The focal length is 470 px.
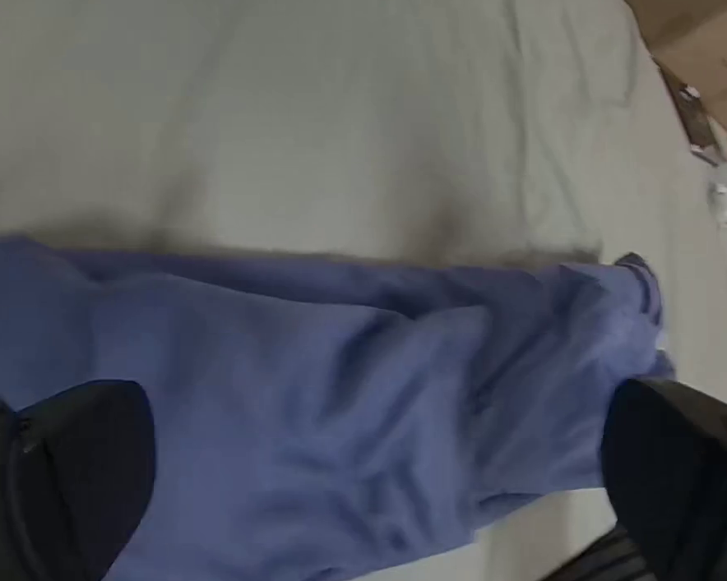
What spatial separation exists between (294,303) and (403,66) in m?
0.173

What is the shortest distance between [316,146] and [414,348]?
0.363 feet

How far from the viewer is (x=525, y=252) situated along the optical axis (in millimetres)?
306

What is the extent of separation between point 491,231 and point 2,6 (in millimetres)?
301

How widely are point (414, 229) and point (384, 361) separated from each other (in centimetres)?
8.6

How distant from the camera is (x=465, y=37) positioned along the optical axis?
314 millimetres

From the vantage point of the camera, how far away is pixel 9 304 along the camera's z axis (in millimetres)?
143

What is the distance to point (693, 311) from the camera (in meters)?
0.476

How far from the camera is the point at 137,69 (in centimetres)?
18.0

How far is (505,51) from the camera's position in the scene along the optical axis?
34.0 centimetres

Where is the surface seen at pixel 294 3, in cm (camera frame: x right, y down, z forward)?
(-4.2, -16.3, 23.1)

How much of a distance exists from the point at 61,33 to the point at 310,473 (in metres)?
0.223

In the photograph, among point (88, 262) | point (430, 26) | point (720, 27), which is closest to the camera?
point (88, 262)

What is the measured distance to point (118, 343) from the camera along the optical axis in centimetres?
15.3

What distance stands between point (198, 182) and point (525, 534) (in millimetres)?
283

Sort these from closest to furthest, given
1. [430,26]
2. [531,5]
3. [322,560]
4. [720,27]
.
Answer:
1. [322,560]
2. [430,26]
3. [531,5]
4. [720,27]

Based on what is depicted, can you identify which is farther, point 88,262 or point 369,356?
point 369,356

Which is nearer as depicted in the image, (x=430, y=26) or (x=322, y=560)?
(x=322, y=560)

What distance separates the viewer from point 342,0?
9.92 inches

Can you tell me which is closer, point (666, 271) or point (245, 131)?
point (245, 131)

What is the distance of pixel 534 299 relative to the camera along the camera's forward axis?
25.4 cm

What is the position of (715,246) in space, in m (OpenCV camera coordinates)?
(0.527, -0.036, 0.577)

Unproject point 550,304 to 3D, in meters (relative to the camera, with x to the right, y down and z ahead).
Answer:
(0.106, 0.011, 0.255)
